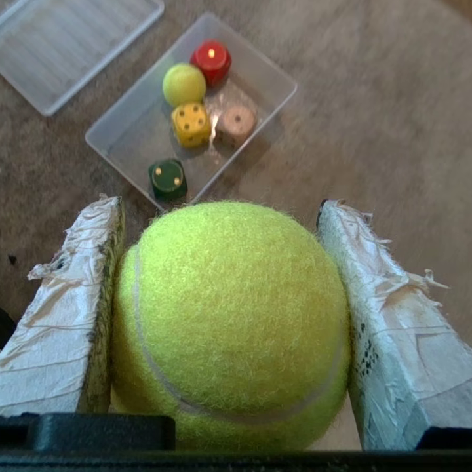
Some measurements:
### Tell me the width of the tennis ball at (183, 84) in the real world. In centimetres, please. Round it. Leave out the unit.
6

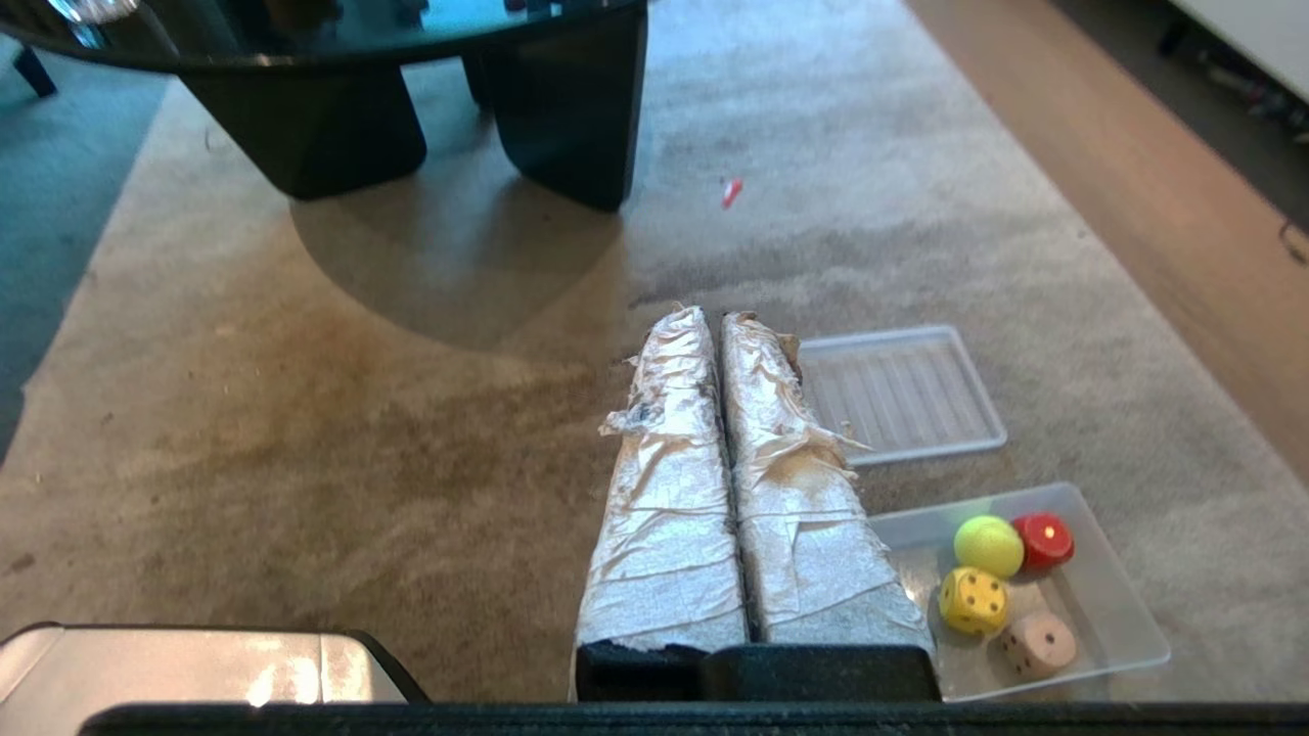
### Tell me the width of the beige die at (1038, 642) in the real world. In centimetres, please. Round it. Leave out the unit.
6

